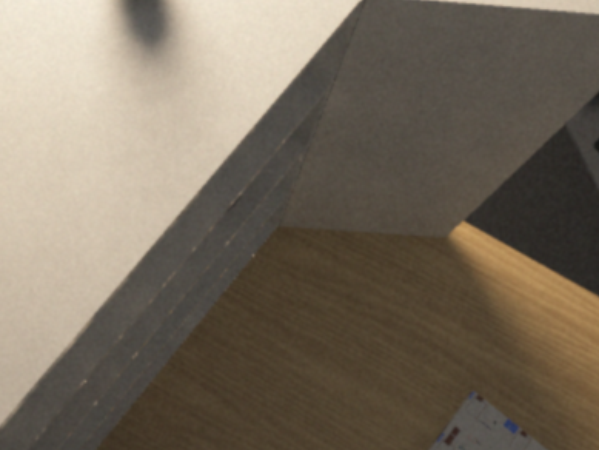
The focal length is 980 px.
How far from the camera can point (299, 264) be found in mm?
1222

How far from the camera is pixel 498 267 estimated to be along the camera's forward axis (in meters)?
1.253

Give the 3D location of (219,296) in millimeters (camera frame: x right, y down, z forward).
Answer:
(-98, 87, 1187)

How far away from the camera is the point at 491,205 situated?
2.161 m

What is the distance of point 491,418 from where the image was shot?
46.62 inches

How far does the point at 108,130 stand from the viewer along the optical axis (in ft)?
2.032

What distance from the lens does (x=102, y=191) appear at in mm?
608

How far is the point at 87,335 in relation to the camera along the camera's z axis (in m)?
0.726

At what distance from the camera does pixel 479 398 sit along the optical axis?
1.189 m

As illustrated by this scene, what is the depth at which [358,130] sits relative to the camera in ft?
2.969

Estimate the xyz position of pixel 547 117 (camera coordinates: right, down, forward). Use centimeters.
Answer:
(21.5, -9.3, 86.2)

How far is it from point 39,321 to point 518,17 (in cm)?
38.4

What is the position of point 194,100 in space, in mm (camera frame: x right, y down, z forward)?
(-68, -80, 632)
